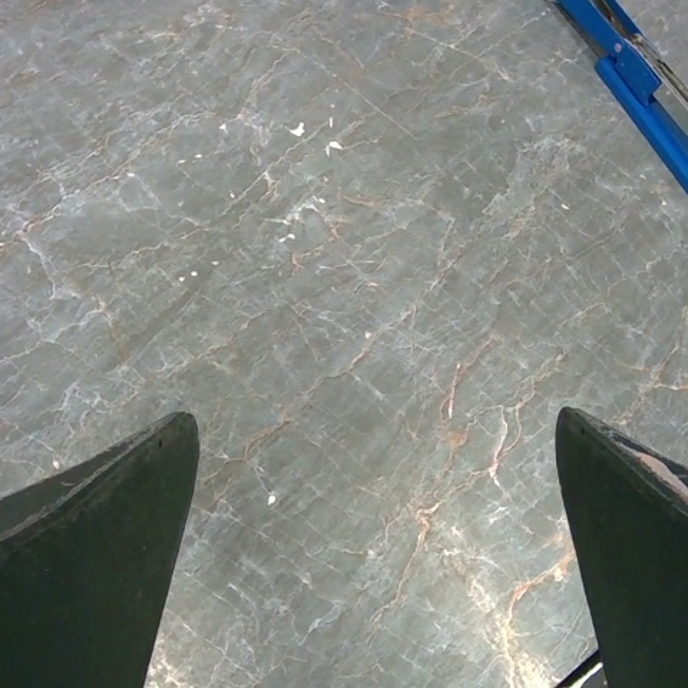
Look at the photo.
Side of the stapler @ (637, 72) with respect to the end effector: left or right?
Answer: right
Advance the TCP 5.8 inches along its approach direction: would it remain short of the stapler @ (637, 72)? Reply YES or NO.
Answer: YES
